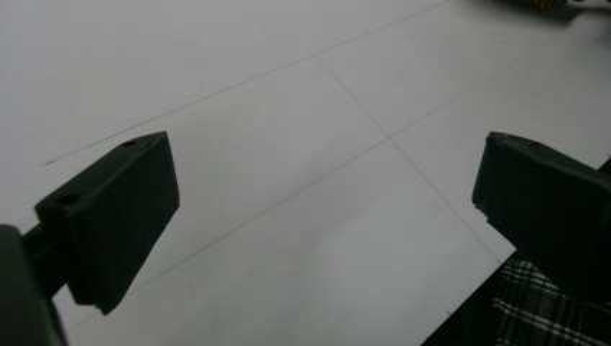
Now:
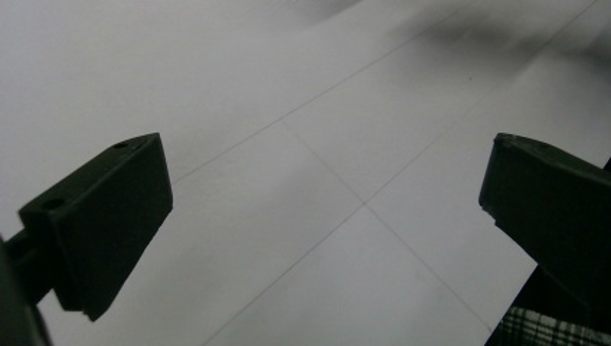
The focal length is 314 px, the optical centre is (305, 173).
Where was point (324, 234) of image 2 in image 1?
[349, 158]
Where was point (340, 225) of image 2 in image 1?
[365, 153]
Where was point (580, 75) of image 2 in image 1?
out of view
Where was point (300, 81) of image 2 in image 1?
[337, 24]
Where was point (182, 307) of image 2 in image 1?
[212, 200]
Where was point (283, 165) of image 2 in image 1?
[315, 94]
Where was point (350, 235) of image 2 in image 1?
[374, 163]
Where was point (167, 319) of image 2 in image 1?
[198, 208]
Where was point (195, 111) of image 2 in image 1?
[235, 37]
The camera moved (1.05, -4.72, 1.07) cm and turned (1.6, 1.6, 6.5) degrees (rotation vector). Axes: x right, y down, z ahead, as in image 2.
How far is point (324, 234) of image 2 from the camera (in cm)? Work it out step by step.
In image 1: (349, 158)
Lens distortion: small
Without the rotation = (349, 158) rotated by (-1.6, -1.6, -6.5) degrees = (339, 162)
Parallax in y = 162 - 234 = -72 px
Pixels from centre = 162 - 173 = -11 px
Depth = (focal length * move down - pixels from centre * move ahead) / parallax = (314 * (-4.72) - (-11) * 1.07) / (-72) = (-1482.08 - (-11.77)) / (-72) = -1470.31 / (-72) = 20.4 cm
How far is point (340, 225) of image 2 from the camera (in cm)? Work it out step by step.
In image 1: (365, 153)
Lens distortion: small
Without the rotation = (365, 153) rotated by (-1.6, -1.6, -6.5) degrees = (354, 156)
Parallax in y = 156 - 225 = -69 px
Pixels from centre = 156 - 173 = -17 px
Depth = (focal length * move down - pixels from centre * move ahead) / parallax = (314 * (-4.72) - (-17) * 1.07) / (-69) = (-1482.08 - (-18.19)) / (-69) = -1463.89 / (-69) = 21.2 cm
